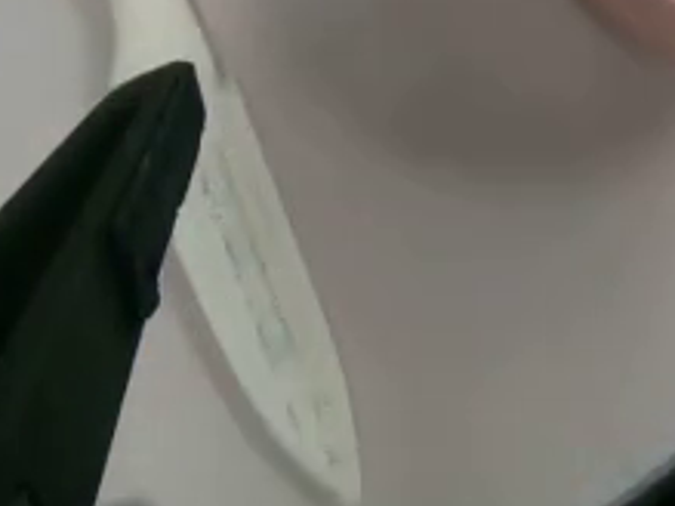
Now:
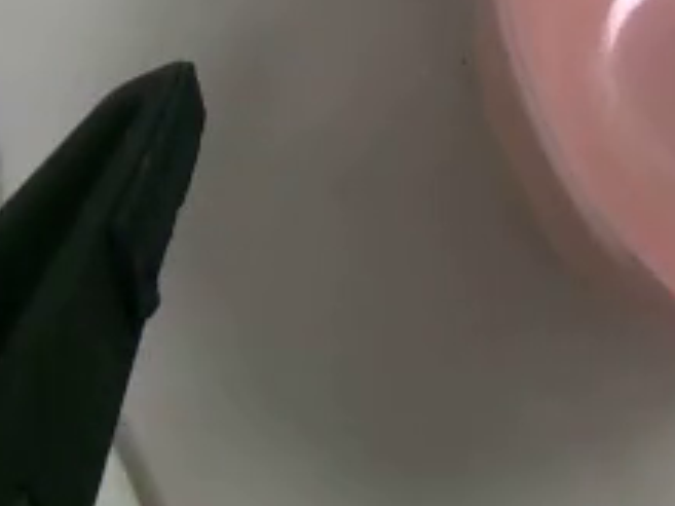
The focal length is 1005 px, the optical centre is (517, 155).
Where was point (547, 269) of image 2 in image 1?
[553, 12]
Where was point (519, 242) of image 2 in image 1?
out of view
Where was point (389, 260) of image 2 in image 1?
out of view
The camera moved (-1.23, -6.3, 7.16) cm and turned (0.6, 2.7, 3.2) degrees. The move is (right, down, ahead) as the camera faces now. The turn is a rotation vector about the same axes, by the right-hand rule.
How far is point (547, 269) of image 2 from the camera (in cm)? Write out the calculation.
Same point in image 1: (553, 12)
Lens distortion: small
Corrected for the turn = (553, 12) rotated by (-0.6, -2.7, -3.2) degrees = (498, 22)
Parallax in y = 22 - 269 = -247 px
Pixels from centre = 22 - 155 = -133 px
Depth = (focal length × move down - pixels from centre × move ahead) / parallax = (1005 × (-6.3) - (-133) × 7.16) / (-247) = (-6331.5 - (-952.28)) / (-247) = -5379.22 / (-247) = 21.8 cm
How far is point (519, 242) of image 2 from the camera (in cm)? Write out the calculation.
Same point in image 1: out of view, so can't triangulate
Depth by eye ≈ 21.7 cm
